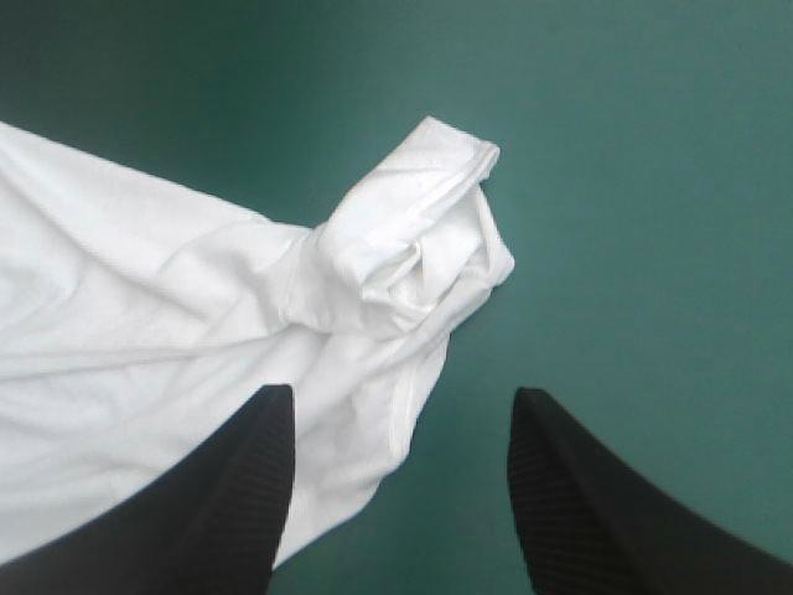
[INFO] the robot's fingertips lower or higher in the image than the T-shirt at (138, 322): lower
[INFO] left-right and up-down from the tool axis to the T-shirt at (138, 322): left by 0.146 m / down by 0.077 m
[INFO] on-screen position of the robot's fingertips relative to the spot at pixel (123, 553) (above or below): above
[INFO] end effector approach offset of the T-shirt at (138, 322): 0.208 m
